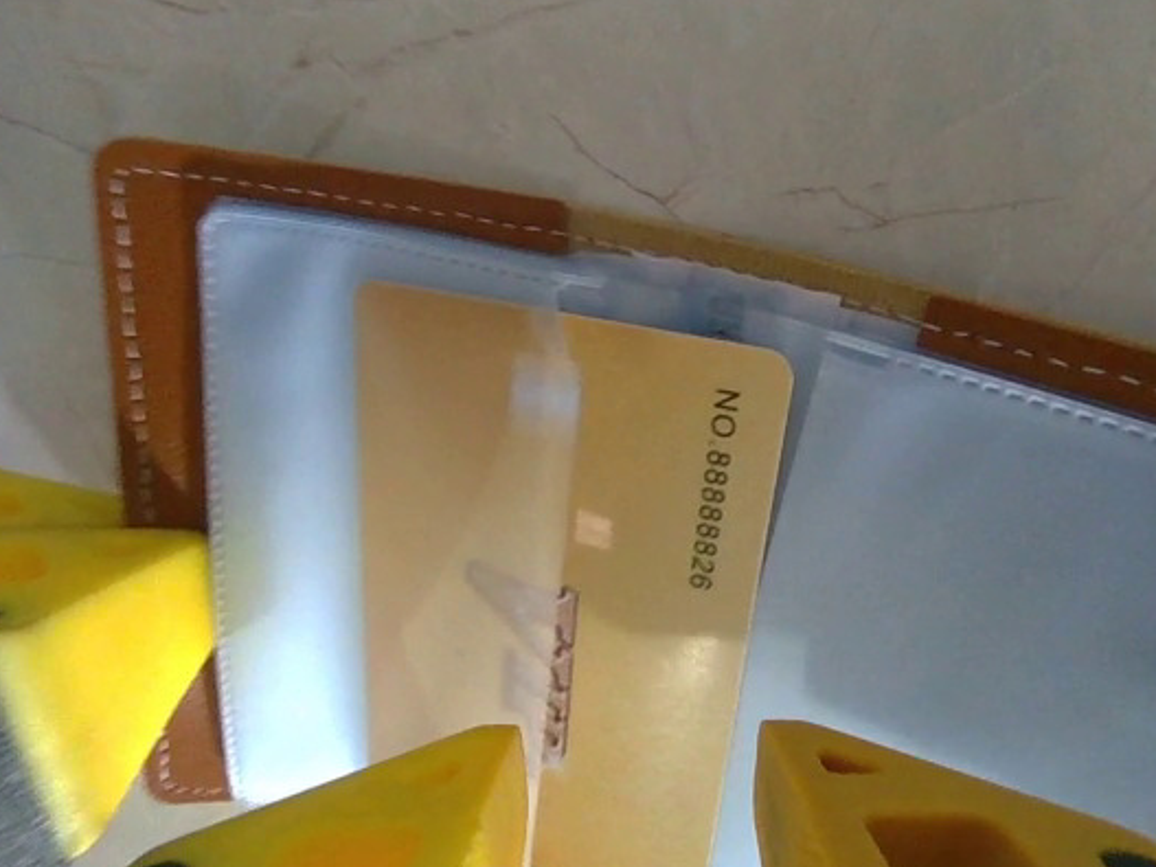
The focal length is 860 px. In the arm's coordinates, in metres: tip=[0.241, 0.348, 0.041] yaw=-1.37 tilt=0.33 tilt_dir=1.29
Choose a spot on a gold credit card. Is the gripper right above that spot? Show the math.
Gold credit card: at (635, 578)
Spot straight below the gripper: (675, 688)
Offset right in the image ≈ -0.005 m
Offset up in the image ≈ 0.015 m
Image right, in the arm's axes = (cos(yaw), sin(yaw)) = (cos(-1.37), sin(-1.37)) = (0.199, -0.980)
Image up, in the arm's axes = (-sin(yaw), cos(yaw)) = (0.980, 0.199)
Move = offset right · image right + offset up · image up = -0.005 · (0.199, -0.980) + 0.015 · (0.980, 0.199) = (0.014, 0.008) m
New position = tip + move = (0.241, 0.348) + (0.014, 0.008) = (0.255, 0.356) m
Length of the move = √(0.014² + 0.008²) = 0.016 m
Lined up (within 0.02 m)? 0.016 < 0.02, so yes
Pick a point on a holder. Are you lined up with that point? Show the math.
Holder: at (154, 205)
Spot straight below the gripper: (675, 688)
Offset right in the image ≈ -0.065 m
Offset up in the image ≈ 0.059 m
Image right, in the arm's axes = (cos(yaw), sin(yaw)) = (cos(-1.37), sin(-1.37)) = (0.199, -0.980)
Image up, in the arm's axes = (-sin(yaw), cos(yaw)) = (0.980, 0.199)
Move = offset right · image right + offset up · image up = -0.065 · (0.199, -0.980) + 0.059 · (0.980, 0.199) = (0.045, 0.075) m
New position = tip + move = (0.241, 0.348) + (0.045, 0.075) = (0.286, 0.423) m
Length of the move = √(0.045² + 0.075²) = 0.087 m
Lined up (within 0.02 m)? 0.087 ≥ 0.02, so no
